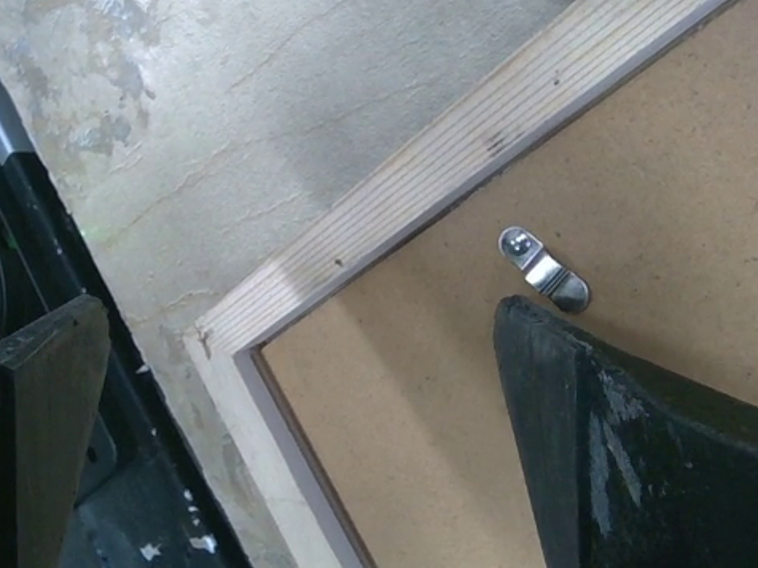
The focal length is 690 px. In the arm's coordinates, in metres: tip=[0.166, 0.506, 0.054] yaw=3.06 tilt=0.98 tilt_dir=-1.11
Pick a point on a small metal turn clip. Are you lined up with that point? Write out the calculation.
Small metal turn clip: at (547, 274)
Going straight down, the gripper lands at: (378, 289)
Offset right in the image ~ 0.043 m
Offset up in the image ~ 0.007 m
Image right, in the arm's axes = (cos(yaw), sin(yaw)) = (cos(3.06), sin(3.06)) = (-0.997, 0.082)
Image up, in the arm's axes = (-sin(yaw), cos(yaw)) = (-0.082, -0.997)
Move = offset right * image right + offset up * image up = 0.043 * (-0.997, 0.082) + 0.007 * (-0.082, -0.997) = (-0.043, -0.003) m
New position = tip + move = (0.166, 0.506) + (-0.043, -0.003) = (0.123, 0.503) m
Length of the move = sqrt((-0.043)**2 + (-0.003)**2) = 0.043 m
Lined up (within 0.02 m)? 0.043 >= 0.02, so no
